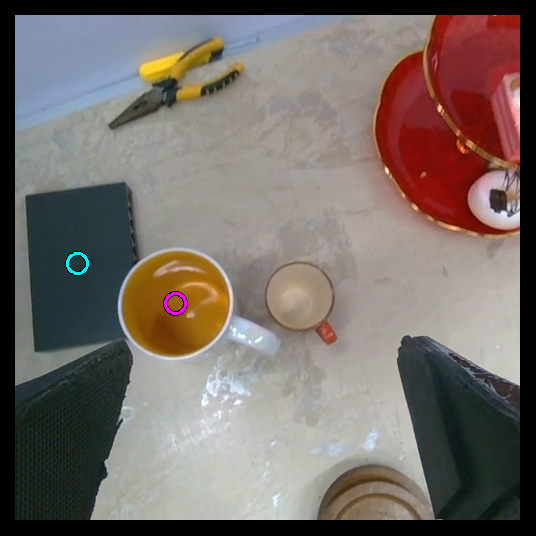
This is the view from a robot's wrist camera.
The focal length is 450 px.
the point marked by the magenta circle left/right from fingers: Left 10.1 centimetres
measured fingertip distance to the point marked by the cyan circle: 36.2 centimetres
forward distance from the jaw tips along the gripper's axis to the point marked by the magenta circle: 17.3 centimetres
